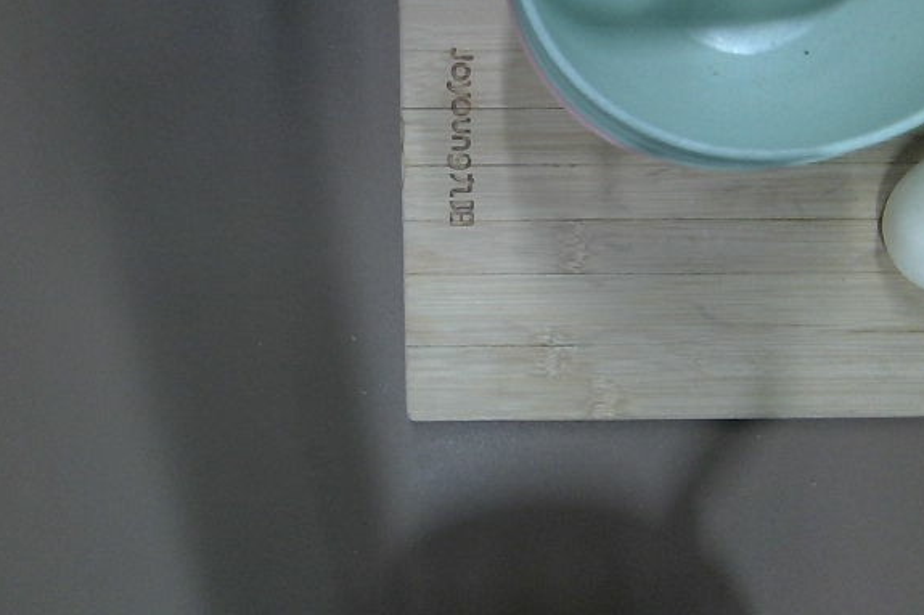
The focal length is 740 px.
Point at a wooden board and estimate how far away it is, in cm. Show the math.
Location: (619, 283)
Opposite edges: (404, 187), (894, 183)
Size in pixels = √((894 − 404)² + (187 − 183)²) = 490 px
Actual size ≈ 20.0 cm
Distance = focal length × actual size / size in pixels = 740 × 20.0 / 490 = 30.2 cm
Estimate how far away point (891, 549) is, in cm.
34.3
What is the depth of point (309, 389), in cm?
33.1
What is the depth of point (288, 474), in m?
0.34
